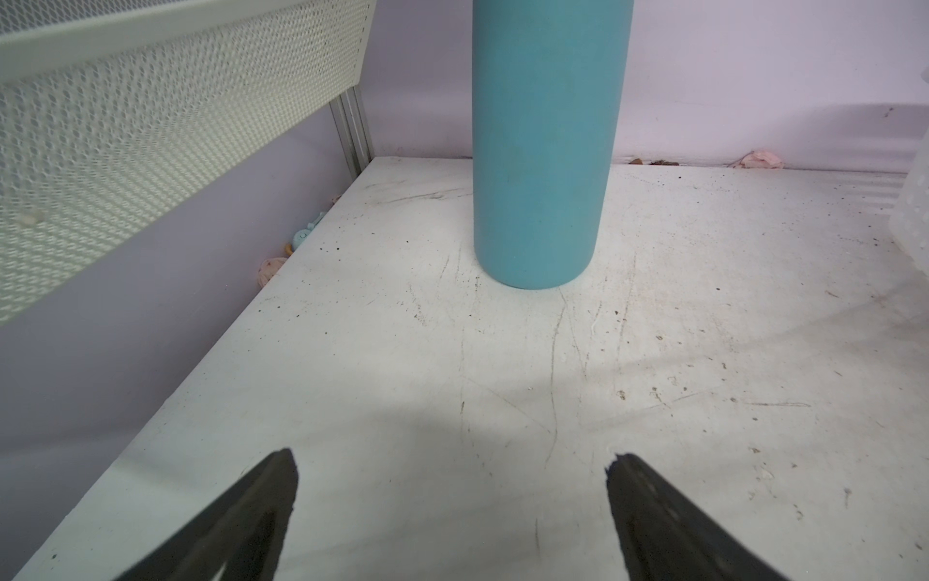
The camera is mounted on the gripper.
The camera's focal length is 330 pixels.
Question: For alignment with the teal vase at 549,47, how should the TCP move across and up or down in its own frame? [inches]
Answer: right: 1.8, then up: 4.5

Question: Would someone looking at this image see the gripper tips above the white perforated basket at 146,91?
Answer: no

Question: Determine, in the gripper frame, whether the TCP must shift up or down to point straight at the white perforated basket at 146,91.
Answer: up

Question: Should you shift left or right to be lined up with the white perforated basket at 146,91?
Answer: left

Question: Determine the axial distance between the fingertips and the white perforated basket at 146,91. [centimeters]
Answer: 5.4

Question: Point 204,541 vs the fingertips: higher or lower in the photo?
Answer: lower

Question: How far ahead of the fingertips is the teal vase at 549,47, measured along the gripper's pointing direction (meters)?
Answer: 0.125

